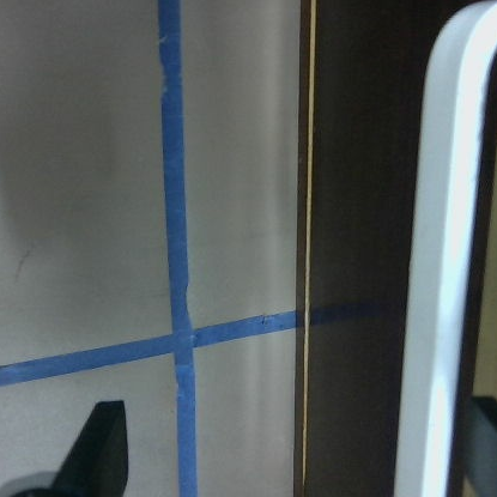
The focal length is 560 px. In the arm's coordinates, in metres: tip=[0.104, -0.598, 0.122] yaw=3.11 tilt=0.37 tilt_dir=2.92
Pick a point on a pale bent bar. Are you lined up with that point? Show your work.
Pale bent bar: at (442, 244)
Spot straight below the gripper: (184, 285)
Gap right in the picture ≈ 0.025 m
Gap up in the picture ≈ 0.053 m
Picture right, in the arm's axes = (cos(yaw), sin(yaw)) = (cos(3.11), sin(3.11)) = (-1.000, 0.032)
Picture up, in the arm's axes = (-sin(yaw), cos(yaw)) = (-0.032, -1.000)
Move = gap right · picture right + gap up · picture up = 0.025 · (-1.000, 0.032) + 0.053 · (-0.032, -1.000) = (-0.027, -0.052) m
Goal = tip + move = (0.104, -0.598) + (-0.027, -0.052) = (0.077, -0.650) m
Distance to move = √((-0.027)² + (-0.052)²) = 0.059 m
Lined up (within 0.02 m)? 0.059 ≥ 0.02, so no
